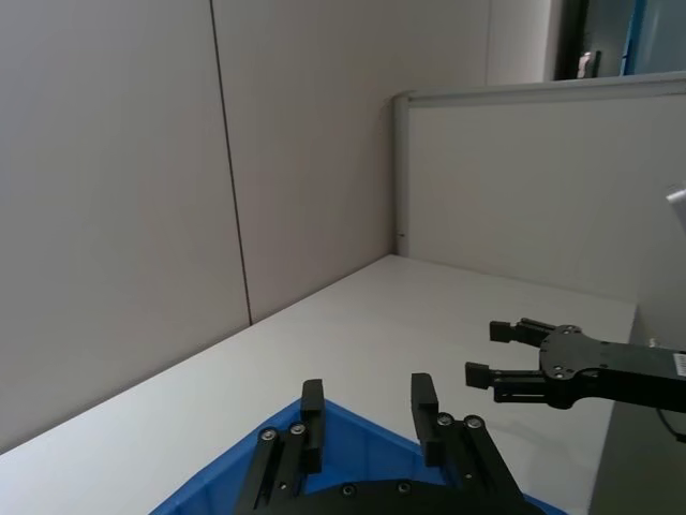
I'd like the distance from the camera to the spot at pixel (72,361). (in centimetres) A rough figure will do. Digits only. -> 47
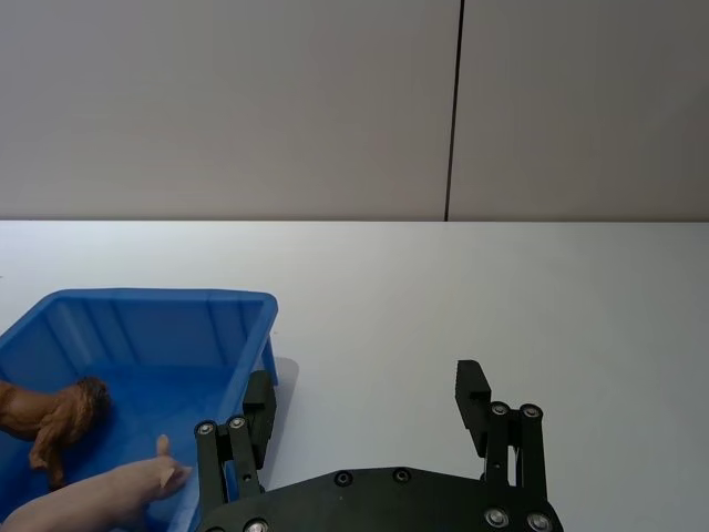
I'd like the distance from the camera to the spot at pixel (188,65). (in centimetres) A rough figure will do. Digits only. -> 49
